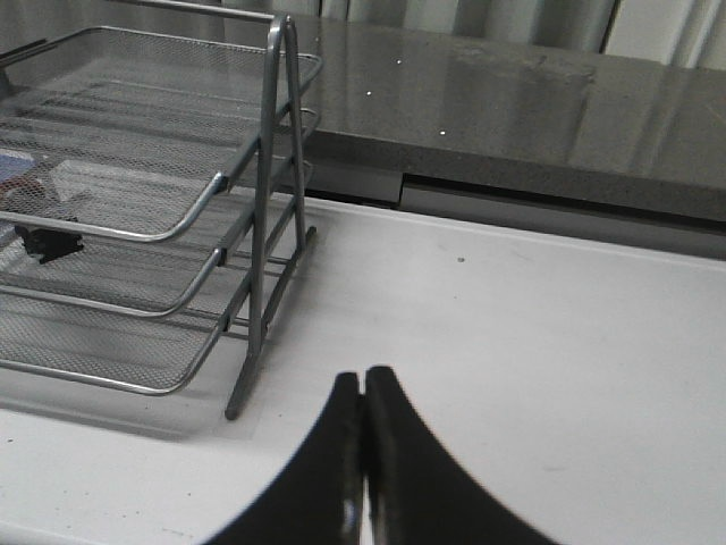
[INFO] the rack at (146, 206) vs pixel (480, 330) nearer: the rack at (146, 206)
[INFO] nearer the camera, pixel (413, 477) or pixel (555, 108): pixel (413, 477)
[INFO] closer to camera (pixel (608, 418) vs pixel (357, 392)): pixel (357, 392)
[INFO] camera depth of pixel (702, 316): 583 mm
